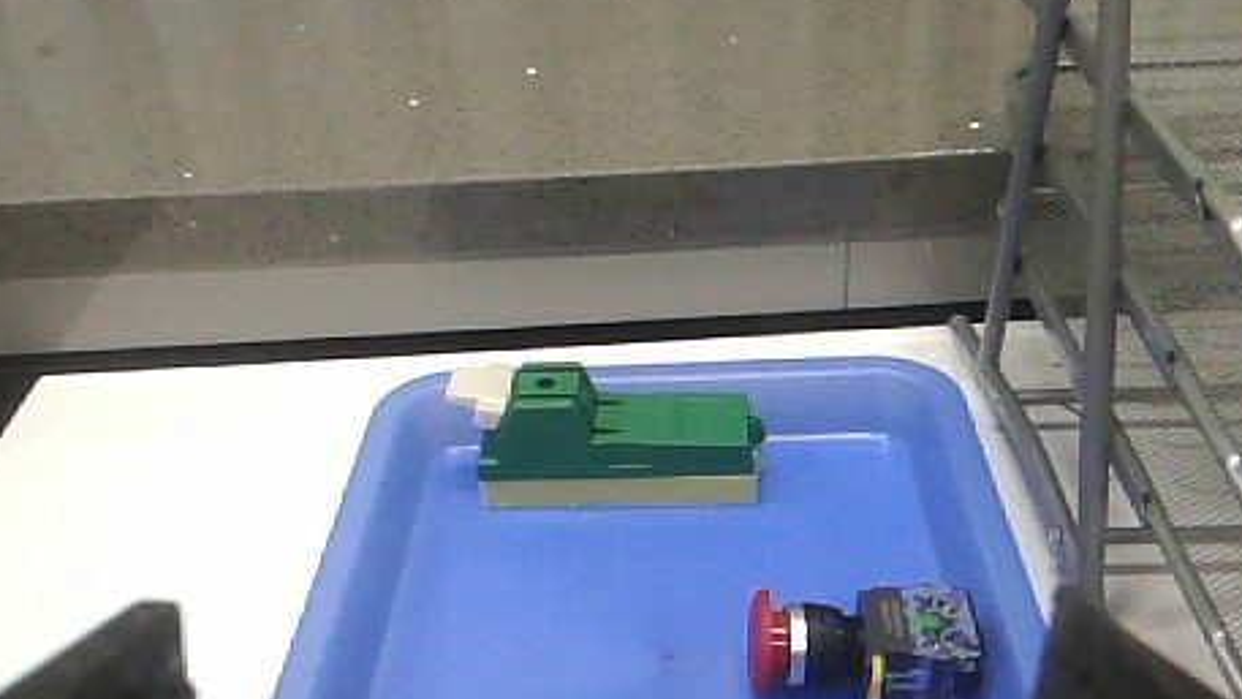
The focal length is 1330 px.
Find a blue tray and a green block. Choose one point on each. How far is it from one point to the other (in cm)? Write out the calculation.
Blue tray: at (463, 629), depth ≈ 50.6 cm
Green block: at (566, 431), depth ≈ 54.7 cm
Gap in the image plane ≈ 8.3 cm
Depth gap = 54.7 − 50.6 = 4.1 cm
Straight-line distance = √(gap in the image plane² + depth gap²) = √(8.3² + 4.1²) = 9.3 cm
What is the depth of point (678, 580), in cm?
52.4
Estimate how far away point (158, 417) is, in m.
0.65
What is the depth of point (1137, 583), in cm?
51.0
